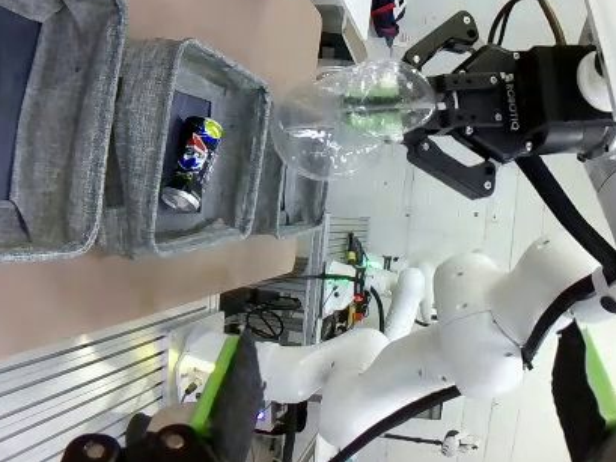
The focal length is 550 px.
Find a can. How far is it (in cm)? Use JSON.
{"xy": [181, 193], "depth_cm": 62.2}
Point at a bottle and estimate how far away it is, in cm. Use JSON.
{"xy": [332, 125], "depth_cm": 30.9}
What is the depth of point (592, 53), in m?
0.316
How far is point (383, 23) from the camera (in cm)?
270.0
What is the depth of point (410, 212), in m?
3.630
